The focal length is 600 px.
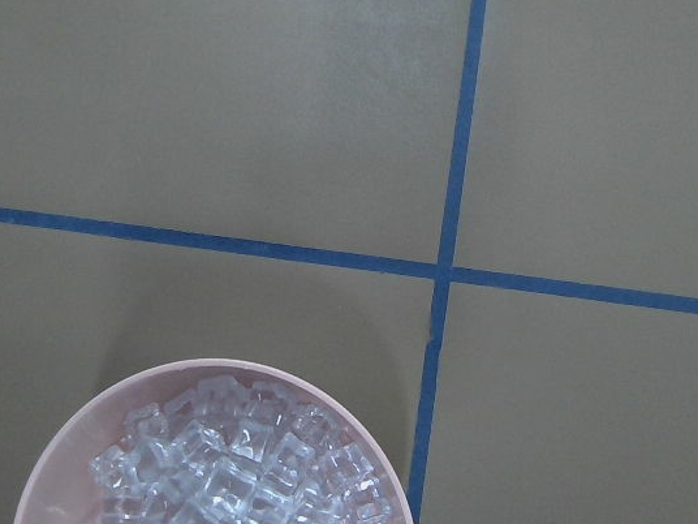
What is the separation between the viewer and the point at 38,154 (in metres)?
0.40

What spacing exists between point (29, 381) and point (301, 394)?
7.61 inches

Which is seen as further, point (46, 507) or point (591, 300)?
point (591, 300)

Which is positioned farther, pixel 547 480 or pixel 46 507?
pixel 547 480

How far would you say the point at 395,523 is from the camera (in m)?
0.32

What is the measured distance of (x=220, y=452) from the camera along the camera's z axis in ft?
1.10

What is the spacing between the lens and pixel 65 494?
323mm

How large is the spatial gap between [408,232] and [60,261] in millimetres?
234

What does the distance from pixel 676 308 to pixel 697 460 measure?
0.10 m

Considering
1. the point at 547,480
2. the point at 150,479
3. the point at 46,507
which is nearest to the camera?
the point at 46,507

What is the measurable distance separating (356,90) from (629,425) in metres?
0.28

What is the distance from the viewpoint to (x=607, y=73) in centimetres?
40.8

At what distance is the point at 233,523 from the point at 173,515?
0.04m

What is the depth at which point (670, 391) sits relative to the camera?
0.39 m

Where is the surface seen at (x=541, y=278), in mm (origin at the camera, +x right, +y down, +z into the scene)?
(126, 11, 399)

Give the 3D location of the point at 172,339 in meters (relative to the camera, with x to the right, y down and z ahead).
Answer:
(-0.117, 0.052, 0.395)

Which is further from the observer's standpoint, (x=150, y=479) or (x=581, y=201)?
(x=581, y=201)

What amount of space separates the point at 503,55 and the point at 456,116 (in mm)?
52

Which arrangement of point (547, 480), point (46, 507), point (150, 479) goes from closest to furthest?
point (46, 507) < point (150, 479) < point (547, 480)

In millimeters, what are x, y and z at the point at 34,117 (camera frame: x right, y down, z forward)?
(-215, -98, 405)

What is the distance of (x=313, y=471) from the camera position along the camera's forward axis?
339 mm

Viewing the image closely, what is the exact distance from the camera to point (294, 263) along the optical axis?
399 mm

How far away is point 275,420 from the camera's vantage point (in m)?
0.34
